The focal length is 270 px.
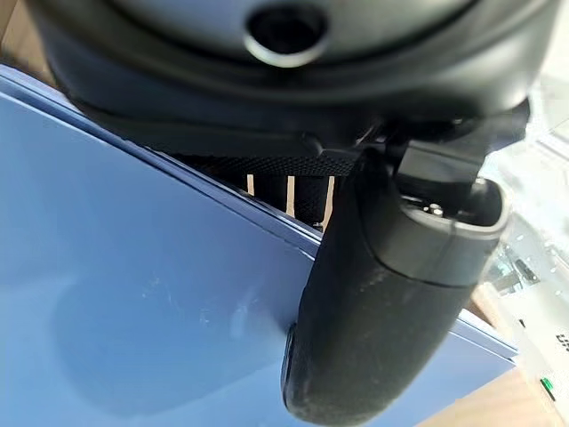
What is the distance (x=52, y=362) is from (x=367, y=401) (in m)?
0.122

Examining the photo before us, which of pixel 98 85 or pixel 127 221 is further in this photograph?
pixel 127 221

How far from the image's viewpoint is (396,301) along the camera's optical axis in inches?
2.42

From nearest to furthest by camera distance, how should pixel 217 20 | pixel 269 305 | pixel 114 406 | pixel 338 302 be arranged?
pixel 217 20
pixel 338 302
pixel 269 305
pixel 114 406

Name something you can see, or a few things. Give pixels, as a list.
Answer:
- blue cover [133,293]

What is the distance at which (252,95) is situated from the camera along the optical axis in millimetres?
48

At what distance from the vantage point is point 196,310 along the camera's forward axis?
10.3cm

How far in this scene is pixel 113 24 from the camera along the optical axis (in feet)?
0.135

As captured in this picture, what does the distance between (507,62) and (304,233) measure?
6.2cm

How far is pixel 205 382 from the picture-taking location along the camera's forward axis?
128 mm

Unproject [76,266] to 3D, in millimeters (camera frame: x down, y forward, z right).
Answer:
(14, 90, -74)

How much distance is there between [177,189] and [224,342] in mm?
69

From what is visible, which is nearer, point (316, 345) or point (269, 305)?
point (316, 345)

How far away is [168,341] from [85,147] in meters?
0.079

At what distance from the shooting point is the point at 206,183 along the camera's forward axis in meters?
0.079

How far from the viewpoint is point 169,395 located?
5.09 inches

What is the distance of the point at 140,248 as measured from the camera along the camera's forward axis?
0.089 meters

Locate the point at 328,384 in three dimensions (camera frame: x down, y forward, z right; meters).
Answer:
(0.047, 0.079, 0.009)
